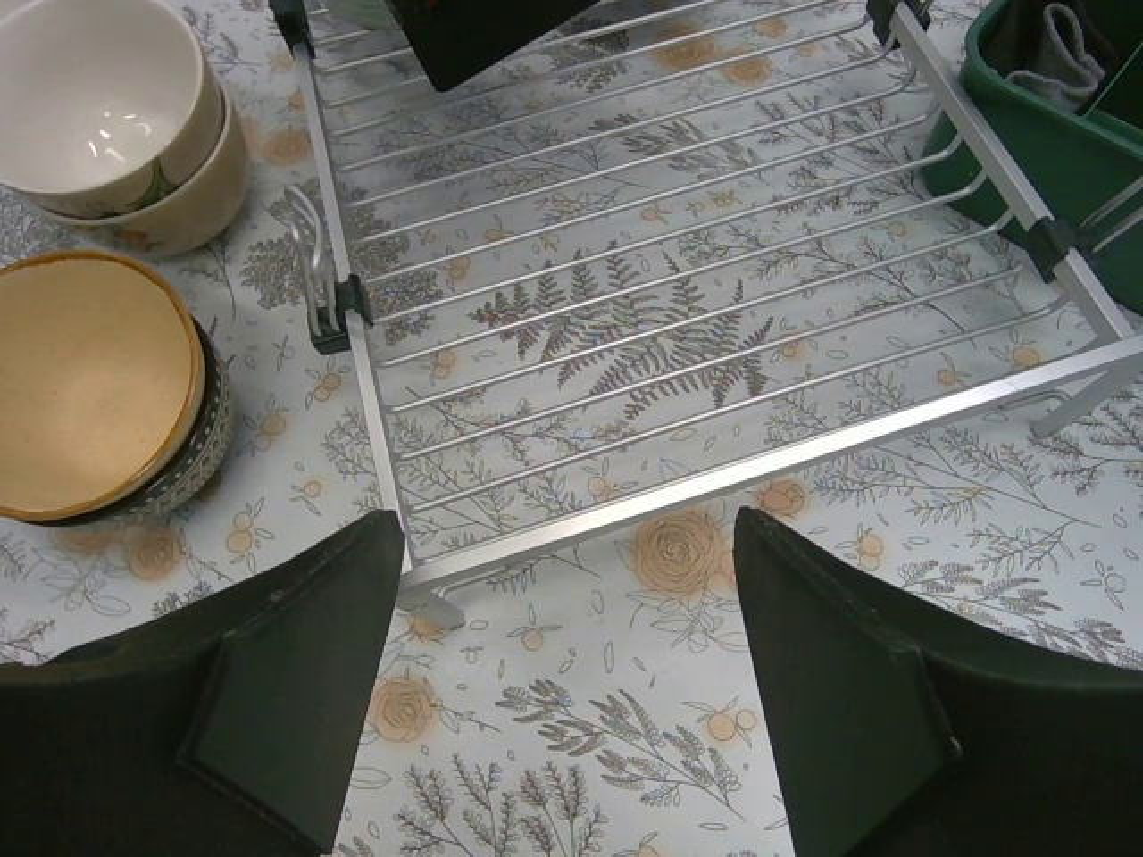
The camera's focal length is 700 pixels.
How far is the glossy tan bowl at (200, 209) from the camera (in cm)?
35.6
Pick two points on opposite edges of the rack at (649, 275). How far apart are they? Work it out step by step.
True span ~ 31.7 cm
Edges: (311, 331), (979, 114)
Apparent span = sqrt((979 - 311)**2 + (331 - 114)**2) = 702 px
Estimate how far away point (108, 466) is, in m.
0.328
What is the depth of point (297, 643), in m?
0.096
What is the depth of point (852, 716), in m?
0.087
